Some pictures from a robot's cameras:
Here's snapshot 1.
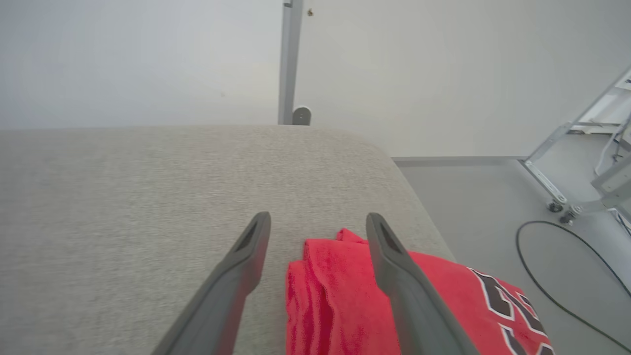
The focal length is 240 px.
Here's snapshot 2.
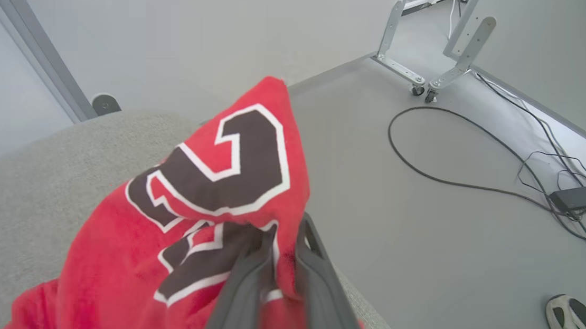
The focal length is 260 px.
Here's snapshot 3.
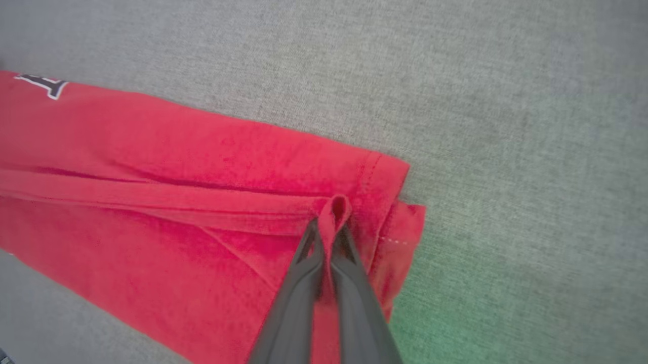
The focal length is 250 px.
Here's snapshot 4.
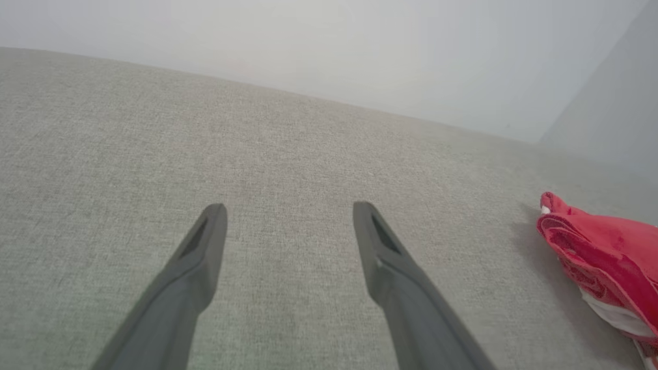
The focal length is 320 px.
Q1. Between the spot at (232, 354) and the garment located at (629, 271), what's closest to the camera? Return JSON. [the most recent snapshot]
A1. {"answer": "spot at (232, 354)"}

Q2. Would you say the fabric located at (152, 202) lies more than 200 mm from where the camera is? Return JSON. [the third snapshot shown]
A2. {"answer": false}

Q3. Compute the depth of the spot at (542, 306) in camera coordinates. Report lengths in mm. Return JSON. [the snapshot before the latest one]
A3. {"answer_mm": 100}

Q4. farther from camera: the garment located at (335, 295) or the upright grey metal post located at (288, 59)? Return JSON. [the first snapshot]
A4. {"answer": "upright grey metal post"}

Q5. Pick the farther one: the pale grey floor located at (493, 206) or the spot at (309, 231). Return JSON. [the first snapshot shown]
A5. {"answer": "pale grey floor located at (493, 206)"}

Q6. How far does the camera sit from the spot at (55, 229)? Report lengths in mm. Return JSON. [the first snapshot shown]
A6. {"answer_mm": 191}

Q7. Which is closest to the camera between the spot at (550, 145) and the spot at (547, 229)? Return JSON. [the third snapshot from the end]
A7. {"answer": "spot at (547, 229)"}

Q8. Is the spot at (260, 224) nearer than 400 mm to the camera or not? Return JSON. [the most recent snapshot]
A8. {"answer": true}

